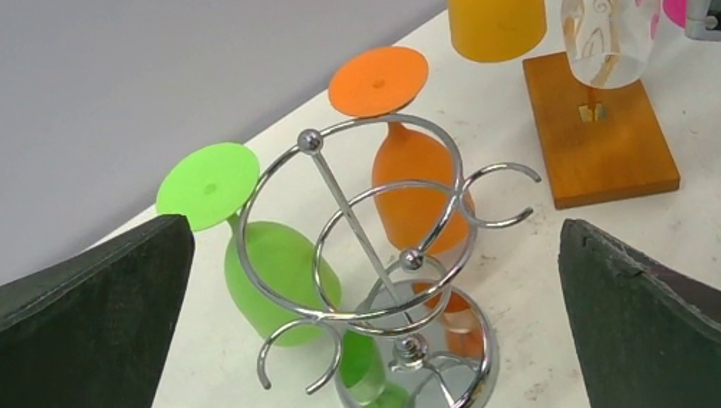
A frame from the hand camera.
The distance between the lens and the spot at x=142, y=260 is 4.9 in.
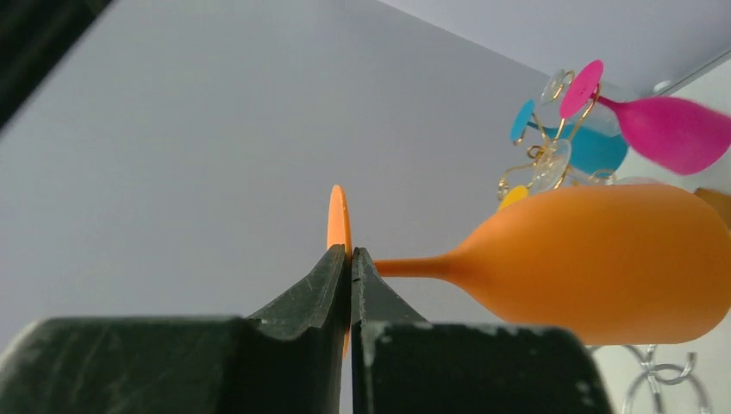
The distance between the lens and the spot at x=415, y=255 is 30.3 in.
